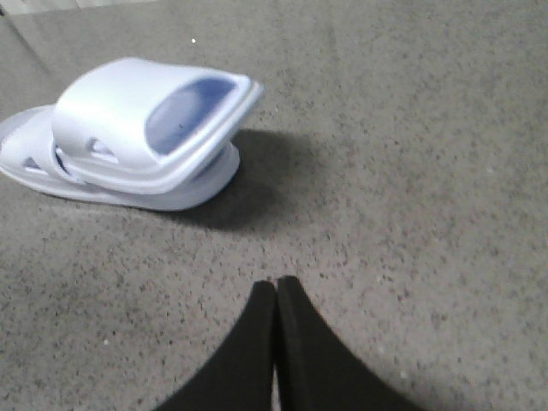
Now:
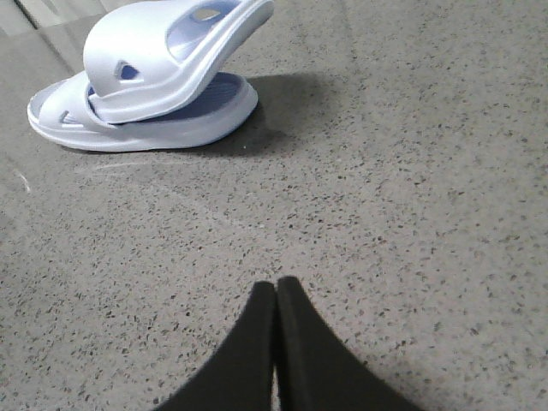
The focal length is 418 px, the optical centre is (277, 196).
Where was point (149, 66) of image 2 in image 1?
[124, 153]
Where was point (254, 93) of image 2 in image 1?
[236, 154]
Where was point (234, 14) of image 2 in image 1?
[222, 116]
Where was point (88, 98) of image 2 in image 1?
[55, 151]
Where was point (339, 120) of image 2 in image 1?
[323, 203]
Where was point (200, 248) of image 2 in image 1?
[171, 348]
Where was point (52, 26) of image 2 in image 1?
[20, 16]
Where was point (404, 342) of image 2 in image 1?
out of view
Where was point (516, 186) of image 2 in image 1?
[501, 324]
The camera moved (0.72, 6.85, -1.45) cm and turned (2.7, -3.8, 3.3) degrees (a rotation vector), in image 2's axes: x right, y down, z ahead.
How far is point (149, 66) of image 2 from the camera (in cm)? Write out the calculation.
Same point in image 1: (124, 153)
Lens distortion: small
With the camera's turn undone = (124, 153) rotated by (-2.7, 3.8, -3.3) degrees = (154, 181)
Disparity in y = 181 - 66 = 115 px
Pixels from centre = 181 - 196 = -15 px
Depth = (focal length × move down - pixels from centre × move ahead) / disparity = (418 × 6.85 - (-15) × (-1.45)) / 115 = (2863.3 - 21.75) / 115 = 2841.55 / 115 = 24.7 cm
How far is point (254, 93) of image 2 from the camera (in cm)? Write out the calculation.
Same point in image 1: (236, 154)
Lens distortion: small
With the camera's turn undone = (236, 154) rotated by (-2.7, 3.8, -3.3) degrees = (262, 176)
Disparity in y = 176 - 93 = 83 px
Pixels from centre = 176 - 196 = -20 px
Depth = (focal length × move down - pixels from centre × move ahead) / disparity = (418 × 6.85 - (-20) × (-1.45)) / 83 = (2863.3 - 29) / 83 = 2834.3 / 83 = 34.1 cm
